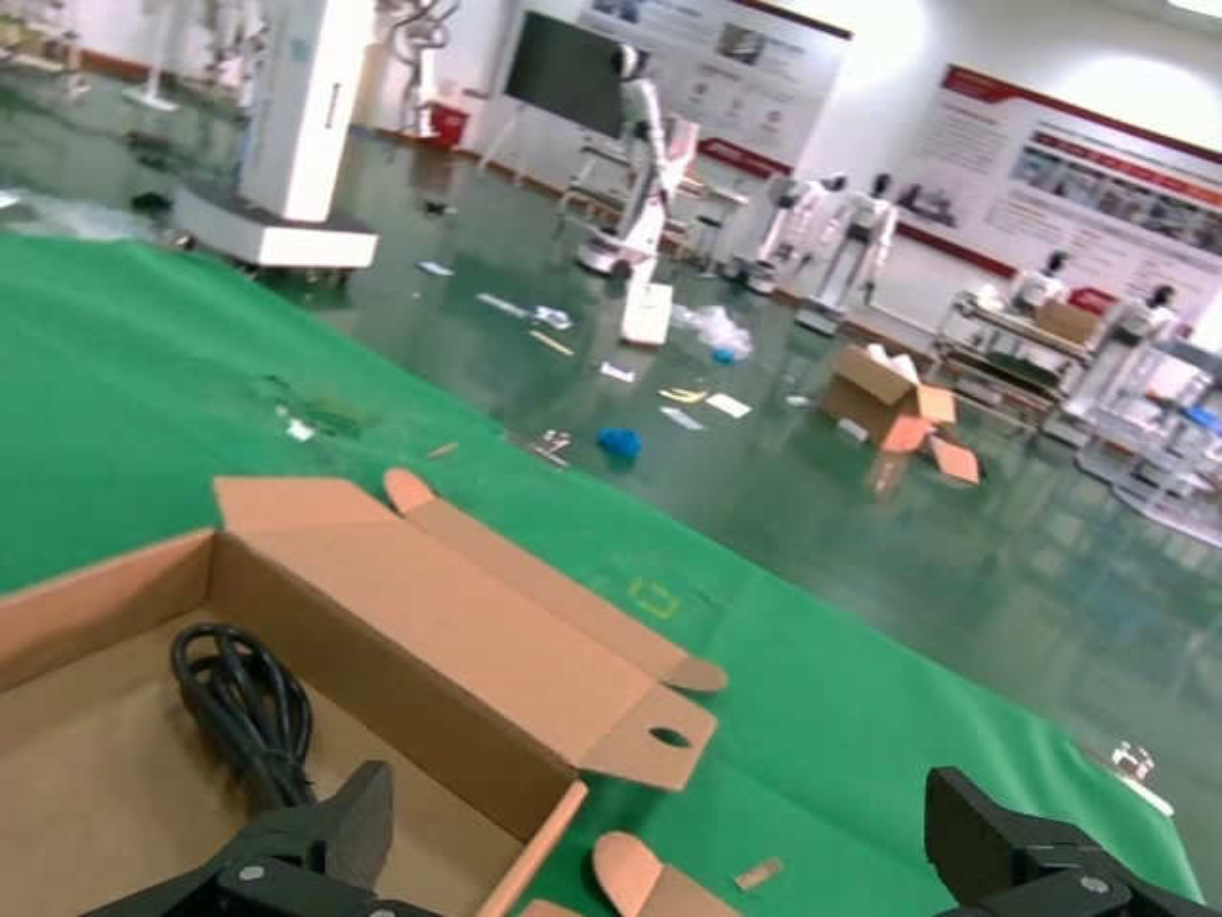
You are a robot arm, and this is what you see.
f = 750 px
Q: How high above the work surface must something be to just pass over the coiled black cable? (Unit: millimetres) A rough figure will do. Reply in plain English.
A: Its top is 27mm up.
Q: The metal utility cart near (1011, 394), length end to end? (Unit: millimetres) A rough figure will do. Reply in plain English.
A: Somewhere around 1091mm.
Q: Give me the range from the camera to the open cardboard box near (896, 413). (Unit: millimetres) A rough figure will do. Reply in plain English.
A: Roughly 3959mm from the viewpoint.
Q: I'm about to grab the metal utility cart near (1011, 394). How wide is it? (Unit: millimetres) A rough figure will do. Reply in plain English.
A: It's about 760mm across.
